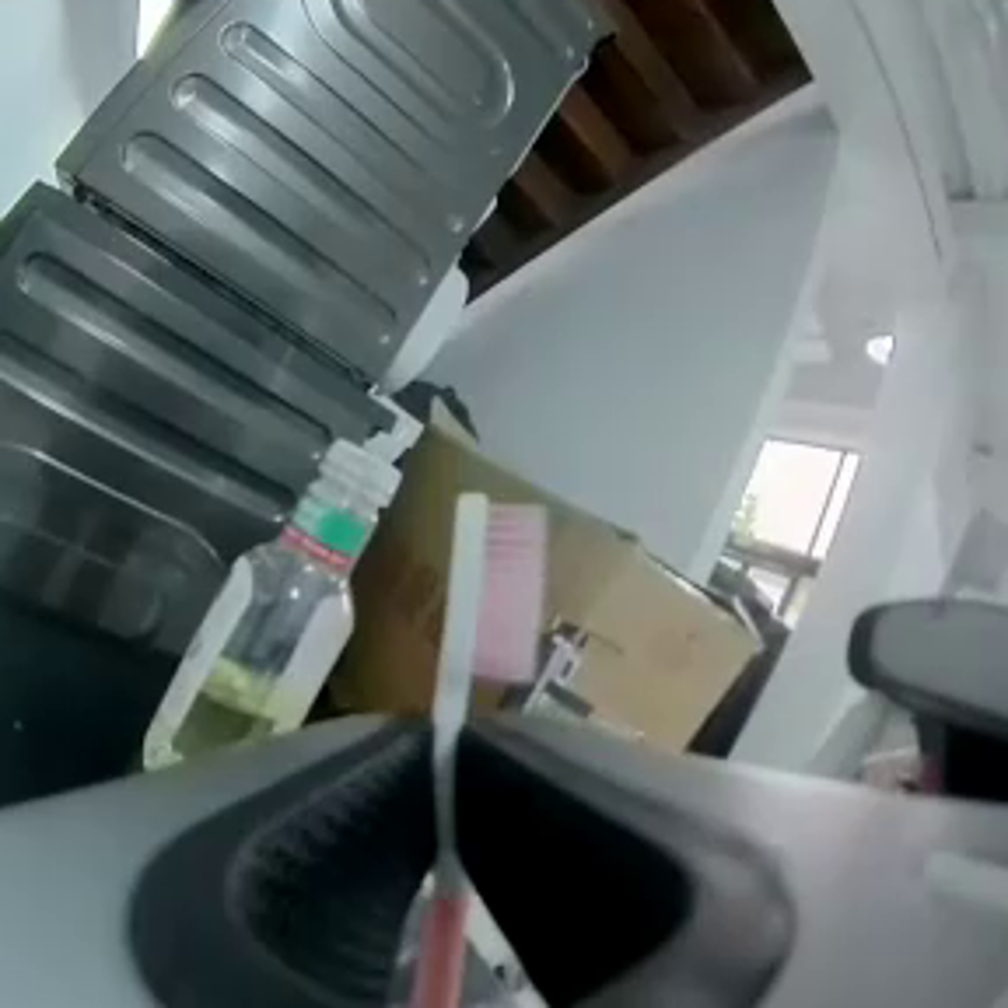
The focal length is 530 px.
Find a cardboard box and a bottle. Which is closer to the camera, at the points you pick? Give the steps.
Cardboard box: at (649, 652), depth ≈ 65.4 cm
Bottle: at (274, 628), depth ≈ 24.8 cm
Compare the depths: 24.8 < 65.4
Closer to the camera: bottle
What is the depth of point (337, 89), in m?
0.586
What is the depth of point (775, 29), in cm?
118.8
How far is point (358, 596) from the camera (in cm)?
88.8
